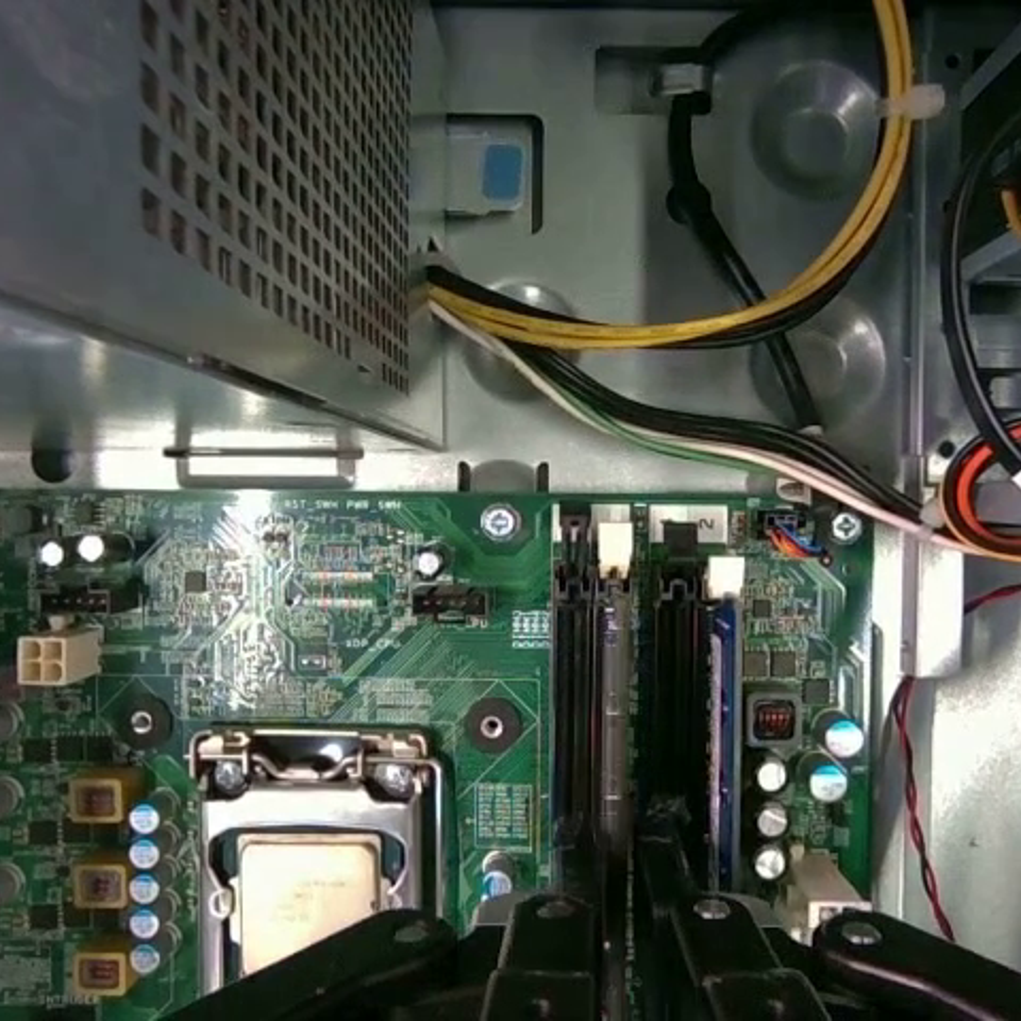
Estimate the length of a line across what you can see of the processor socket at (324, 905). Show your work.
True size: about 3.0 cm
Endpoints: (235, 905), (379, 905)
Size in the image = 379 - 235 = 144 px
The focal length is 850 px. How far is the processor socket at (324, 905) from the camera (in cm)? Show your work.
Depth = focal length * true size / size in the image = 850 * 3.0 / 144 = 17.7 cm
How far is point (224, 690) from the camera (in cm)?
17.9
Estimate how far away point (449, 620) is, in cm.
17.8
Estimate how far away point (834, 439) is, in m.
0.185
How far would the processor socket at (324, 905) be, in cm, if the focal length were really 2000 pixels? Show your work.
Depth = focal length * true size / size in the image = 2000 * 3.0 / 144 = 41.7 cm
